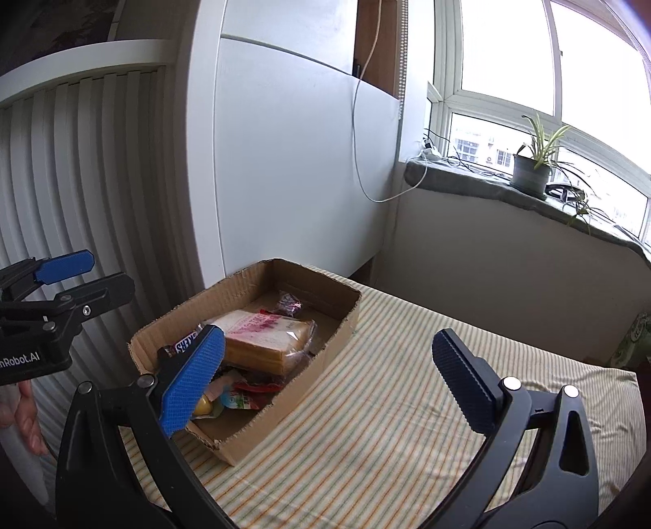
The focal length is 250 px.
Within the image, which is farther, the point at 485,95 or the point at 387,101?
the point at 485,95

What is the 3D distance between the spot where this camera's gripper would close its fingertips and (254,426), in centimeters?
11.8

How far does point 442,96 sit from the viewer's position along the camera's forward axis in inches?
43.51

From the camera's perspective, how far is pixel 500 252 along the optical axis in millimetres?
624

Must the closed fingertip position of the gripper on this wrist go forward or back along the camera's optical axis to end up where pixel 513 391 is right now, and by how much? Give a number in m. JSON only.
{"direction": "back", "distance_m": 0.075}

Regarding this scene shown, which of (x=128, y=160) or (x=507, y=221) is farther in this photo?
(x=507, y=221)

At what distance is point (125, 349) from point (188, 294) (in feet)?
0.59

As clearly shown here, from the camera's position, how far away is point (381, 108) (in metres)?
0.56

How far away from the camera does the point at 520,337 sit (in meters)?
0.64

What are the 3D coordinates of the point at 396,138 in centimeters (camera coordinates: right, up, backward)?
(21.5, 36.7, -69.4)

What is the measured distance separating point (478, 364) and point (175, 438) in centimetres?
27.1

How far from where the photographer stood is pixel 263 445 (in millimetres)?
185

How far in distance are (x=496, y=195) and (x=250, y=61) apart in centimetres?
68.7

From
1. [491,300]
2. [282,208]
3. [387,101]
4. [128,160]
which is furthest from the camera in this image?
[491,300]

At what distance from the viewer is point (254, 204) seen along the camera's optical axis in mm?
343

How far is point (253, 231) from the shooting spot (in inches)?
14.08

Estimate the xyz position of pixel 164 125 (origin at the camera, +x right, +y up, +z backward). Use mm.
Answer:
(-209, 170, -238)

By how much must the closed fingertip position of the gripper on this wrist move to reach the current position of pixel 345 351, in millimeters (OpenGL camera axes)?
(23, -86, -180)

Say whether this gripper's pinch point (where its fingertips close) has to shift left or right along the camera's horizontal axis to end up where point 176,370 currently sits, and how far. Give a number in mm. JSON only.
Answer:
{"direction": "left", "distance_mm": 53}

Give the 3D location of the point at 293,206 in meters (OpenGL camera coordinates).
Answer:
(-0.056, 0.086, -0.418)

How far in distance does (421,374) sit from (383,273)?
0.65 metres

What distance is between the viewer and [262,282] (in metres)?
0.39

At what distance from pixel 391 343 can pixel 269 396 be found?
0.18m

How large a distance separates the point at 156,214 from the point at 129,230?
0.170 feet

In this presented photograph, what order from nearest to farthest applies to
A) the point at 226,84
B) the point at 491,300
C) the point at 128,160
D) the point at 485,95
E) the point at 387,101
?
the point at 226,84 → the point at 128,160 → the point at 387,101 → the point at 491,300 → the point at 485,95

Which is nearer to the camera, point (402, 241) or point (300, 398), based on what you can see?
point (300, 398)

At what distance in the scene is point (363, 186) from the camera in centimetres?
61.1
